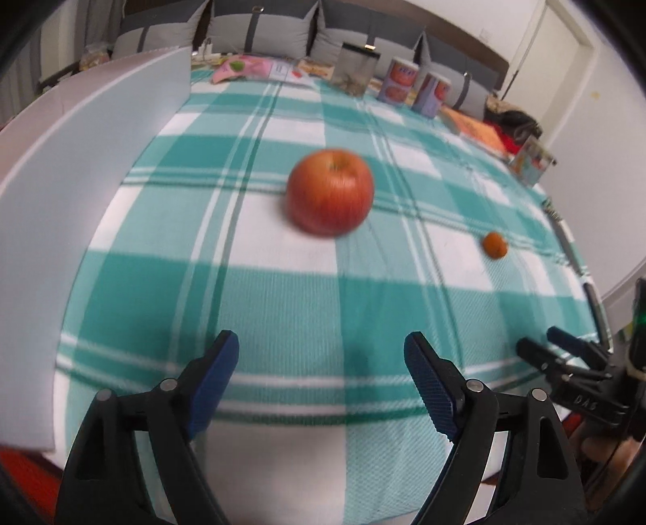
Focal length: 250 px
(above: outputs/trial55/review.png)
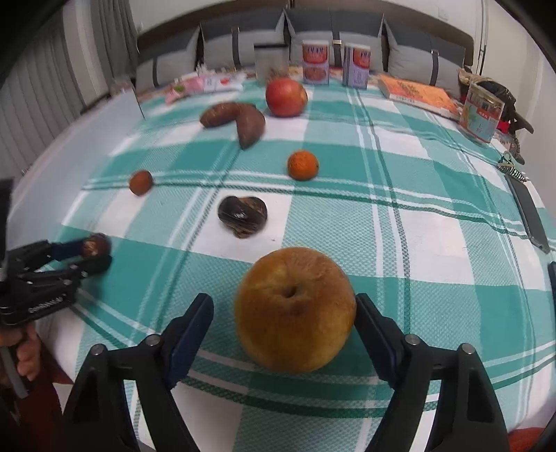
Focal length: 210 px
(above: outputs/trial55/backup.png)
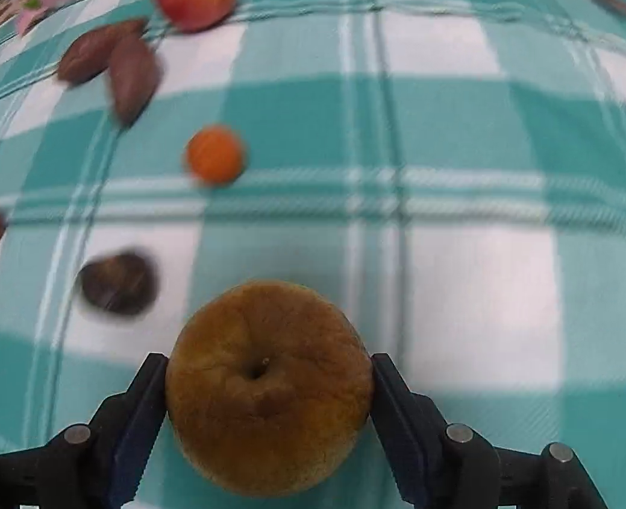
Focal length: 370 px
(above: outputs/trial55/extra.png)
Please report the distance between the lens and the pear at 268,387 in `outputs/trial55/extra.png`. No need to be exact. 3 in
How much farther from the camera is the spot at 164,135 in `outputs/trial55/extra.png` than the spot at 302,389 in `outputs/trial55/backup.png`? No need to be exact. 4 in
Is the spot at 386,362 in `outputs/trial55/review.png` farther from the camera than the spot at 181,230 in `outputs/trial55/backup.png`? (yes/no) no
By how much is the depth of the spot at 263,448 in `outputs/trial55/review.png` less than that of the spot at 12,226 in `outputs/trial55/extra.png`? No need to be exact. 4 in
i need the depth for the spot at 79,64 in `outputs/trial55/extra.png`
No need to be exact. 9 in
